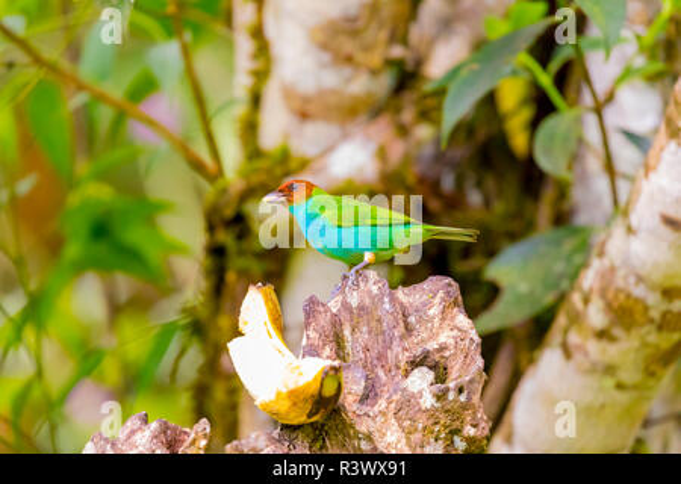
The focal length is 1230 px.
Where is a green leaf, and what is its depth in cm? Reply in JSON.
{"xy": [481, 73], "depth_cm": 92.8}
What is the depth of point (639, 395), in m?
0.907
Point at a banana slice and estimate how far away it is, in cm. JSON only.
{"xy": [279, 365], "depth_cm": 59.0}
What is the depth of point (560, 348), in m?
0.923
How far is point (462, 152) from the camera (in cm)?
120.1
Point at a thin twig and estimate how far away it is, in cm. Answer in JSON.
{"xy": [601, 126], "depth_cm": 96.7}
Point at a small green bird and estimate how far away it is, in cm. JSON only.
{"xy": [356, 226], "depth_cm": 67.4}
